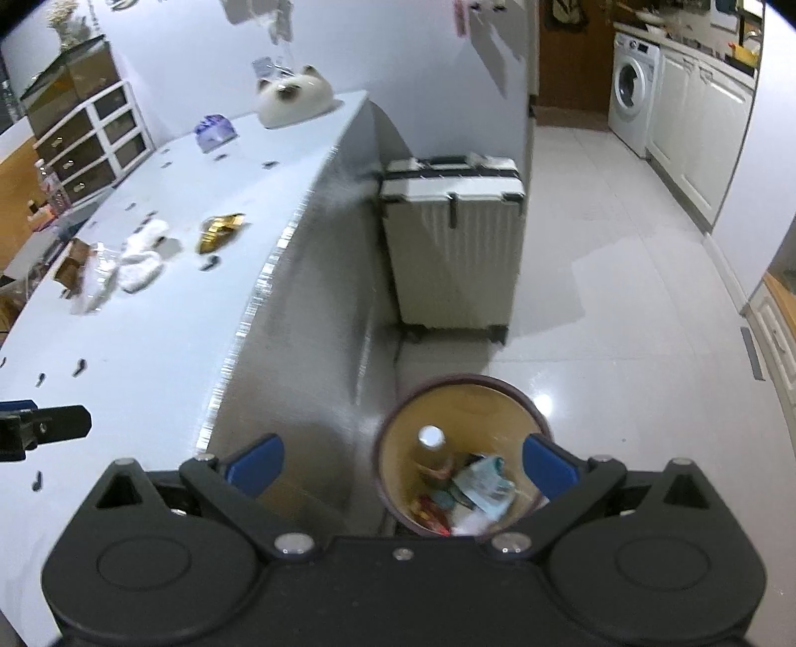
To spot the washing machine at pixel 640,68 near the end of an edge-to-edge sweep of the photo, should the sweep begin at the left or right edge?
left

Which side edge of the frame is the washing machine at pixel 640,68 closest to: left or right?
right

